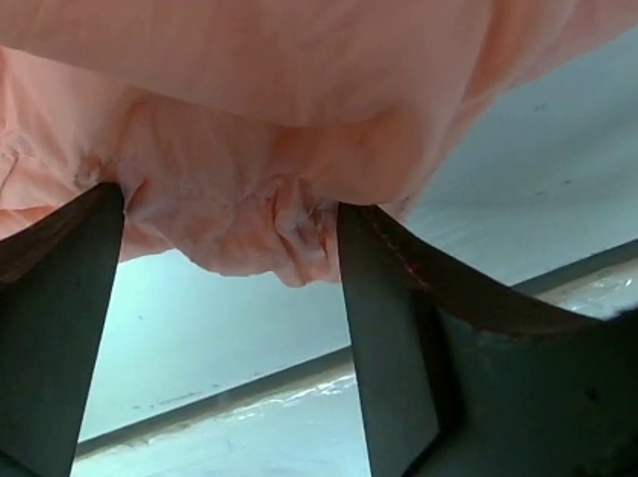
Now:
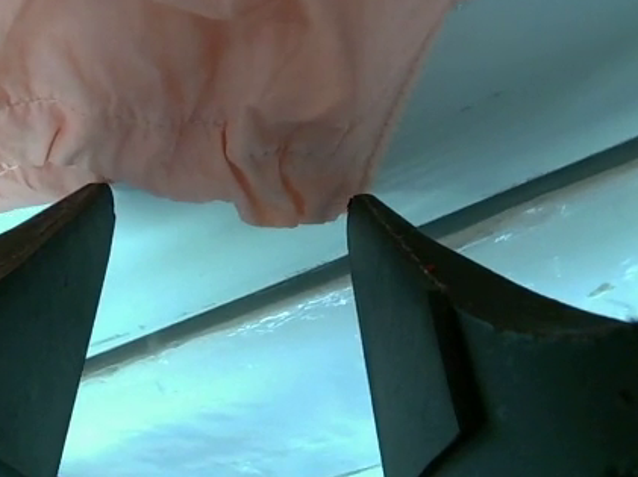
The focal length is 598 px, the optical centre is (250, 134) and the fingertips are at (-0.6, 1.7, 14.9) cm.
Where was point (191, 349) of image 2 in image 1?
[261, 407]
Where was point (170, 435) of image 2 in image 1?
out of view
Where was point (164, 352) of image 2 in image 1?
[235, 409]
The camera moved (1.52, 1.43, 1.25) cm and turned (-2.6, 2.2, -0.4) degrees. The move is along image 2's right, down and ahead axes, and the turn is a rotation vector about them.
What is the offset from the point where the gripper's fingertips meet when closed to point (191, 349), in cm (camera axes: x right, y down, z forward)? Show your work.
Same point in image 1: (261, 407)
Lens distortion: small
Corrected for the turn = (261, 407) rotated by (2.6, -2.2, 0.4) degrees = (236, 375)
Parallax in x = 236 - 191 = 45 px
Pixels from centre = 236 - 250 = -14 px
Depth = (focal length * move right - pixels from centre * move ahead) / parallax = (598 * 1.52 - (-14) * 1.25) / 45 = (908.96 - (-17.5)) / 45 = 926.46 / 45 = 20.6 cm
Right of the camera = (x - centre x) * depth / focal length = (191 - 250) * 20.6 / 598 = -2.0 cm
Down from the camera = (y - centre y) * depth / focal length = (349 - 134) * 20.6 / 598 = 7.4 cm
Offset = (right, down, depth) - fingertips = (-2.0, 7.4, 20.6) - (-0.6, 1.7, 14.9) = (-1.4, 5.7, 5.7) cm
Between the fingers? no
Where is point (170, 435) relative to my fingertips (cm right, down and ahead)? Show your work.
Same point in image 1: out of view, so can't triangulate
Estimated depth ~ 24.2 cm
Right of the camera = (x - centre x) * depth / focal length = (170 - 250) * 24.2 / 598 = -3.2 cm
Down from the camera = (y - centre y) * depth / focal length = (435 - 134) * 24.2 / 598 = 12.2 cm
Offset = (right, down, depth) - fingertips = (-3.2, 12.2, 24.2) - (-0.6, 1.7, 14.9) = (-2.6, 10.5, 9.3) cm
Between the fingers? no
